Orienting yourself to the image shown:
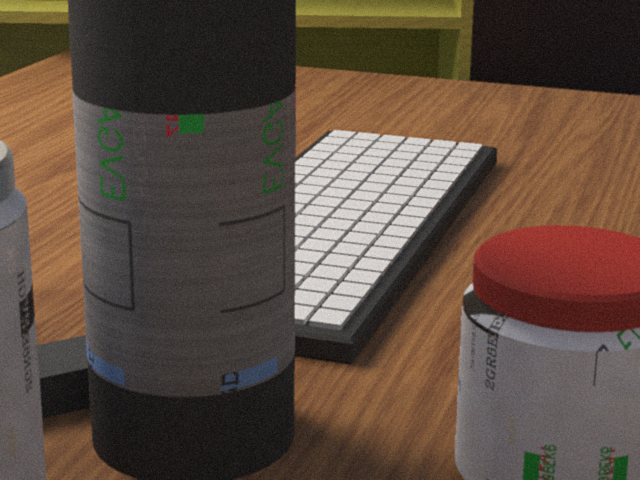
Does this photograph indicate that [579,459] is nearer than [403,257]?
Yes

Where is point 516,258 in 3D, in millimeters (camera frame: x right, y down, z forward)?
(76, 7, 518)

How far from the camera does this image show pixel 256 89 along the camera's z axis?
497 millimetres

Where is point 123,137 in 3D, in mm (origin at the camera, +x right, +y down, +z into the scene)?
(-73, -38, 496)

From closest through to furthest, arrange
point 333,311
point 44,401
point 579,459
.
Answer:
point 579,459 → point 44,401 → point 333,311

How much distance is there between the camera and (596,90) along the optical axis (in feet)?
13.076

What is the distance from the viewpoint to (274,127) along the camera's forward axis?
0.510 metres

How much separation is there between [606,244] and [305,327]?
178mm

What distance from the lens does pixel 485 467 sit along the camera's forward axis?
52.2 cm

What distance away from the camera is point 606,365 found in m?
0.488

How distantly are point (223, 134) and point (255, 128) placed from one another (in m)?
0.014

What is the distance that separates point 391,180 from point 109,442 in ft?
1.215

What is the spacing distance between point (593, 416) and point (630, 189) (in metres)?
0.447

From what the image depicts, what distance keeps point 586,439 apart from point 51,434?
0.232 meters

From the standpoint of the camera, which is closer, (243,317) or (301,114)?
(243,317)

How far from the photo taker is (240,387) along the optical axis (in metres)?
0.534

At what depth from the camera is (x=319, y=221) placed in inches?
31.33

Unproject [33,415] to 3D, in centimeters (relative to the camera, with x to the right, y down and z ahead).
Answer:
(-10.6, 6.5, 49.1)

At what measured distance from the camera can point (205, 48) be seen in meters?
0.482

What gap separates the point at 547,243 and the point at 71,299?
29.7 centimetres

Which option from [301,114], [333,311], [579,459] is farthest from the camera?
[301,114]

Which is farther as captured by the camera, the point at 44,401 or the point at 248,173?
the point at 44,401

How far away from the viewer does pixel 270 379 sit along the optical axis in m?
0.544
